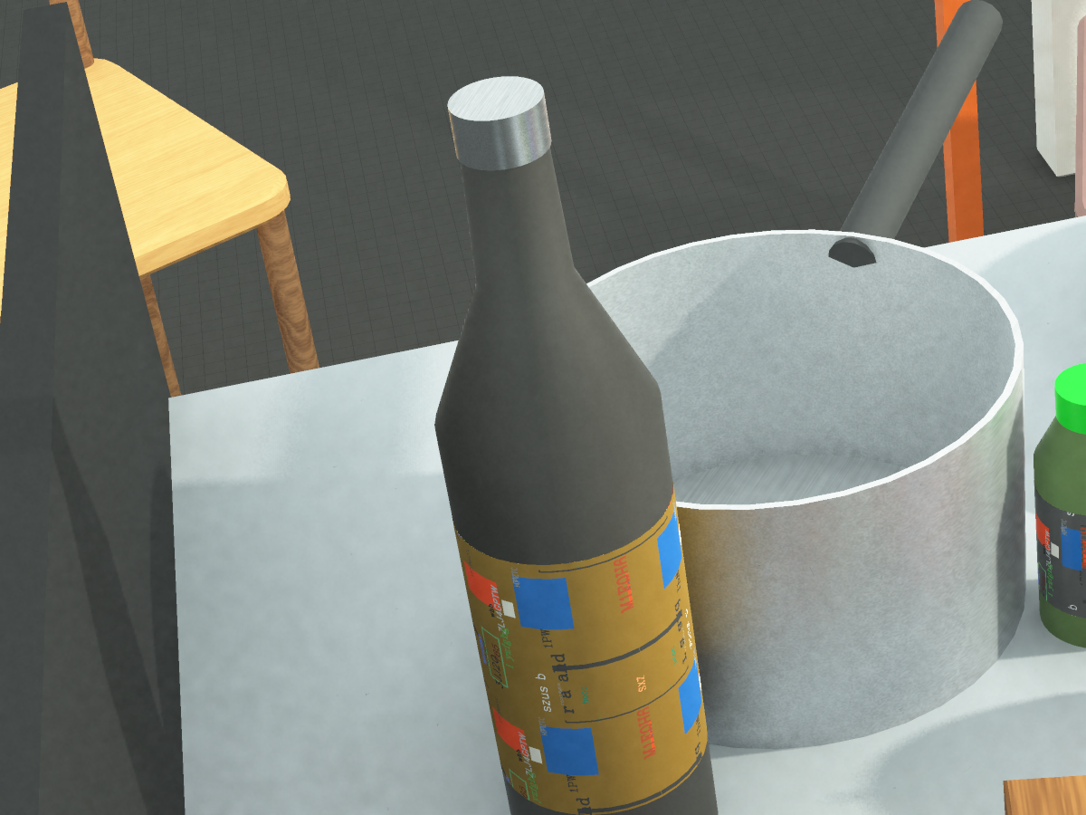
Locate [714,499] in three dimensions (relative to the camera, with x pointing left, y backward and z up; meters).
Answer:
(-0.075, -1.088, -0.040)

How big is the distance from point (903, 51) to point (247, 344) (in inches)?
39.22

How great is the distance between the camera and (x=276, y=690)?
1026mm

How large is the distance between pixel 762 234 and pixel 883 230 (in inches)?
1.99

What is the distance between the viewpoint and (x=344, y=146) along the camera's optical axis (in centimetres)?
330.4

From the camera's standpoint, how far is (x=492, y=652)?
2.812 feet

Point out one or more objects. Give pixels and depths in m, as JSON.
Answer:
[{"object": "pot", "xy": [835, 410], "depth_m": 1.091}]

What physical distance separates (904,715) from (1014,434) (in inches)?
4.53

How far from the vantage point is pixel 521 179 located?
769 millimetres

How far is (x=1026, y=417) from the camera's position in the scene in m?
1.115

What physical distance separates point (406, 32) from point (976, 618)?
2.726m

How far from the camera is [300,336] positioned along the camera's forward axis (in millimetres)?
2290

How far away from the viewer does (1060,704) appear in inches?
37.48

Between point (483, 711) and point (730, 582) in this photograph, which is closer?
point (730, 582)

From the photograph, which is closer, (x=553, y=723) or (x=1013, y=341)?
(x=553, y=723)

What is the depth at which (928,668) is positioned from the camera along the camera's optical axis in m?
0.947

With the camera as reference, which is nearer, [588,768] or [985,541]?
[588,768]

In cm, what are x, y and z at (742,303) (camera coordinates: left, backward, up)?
(-8.5, -106.9, 4.4)
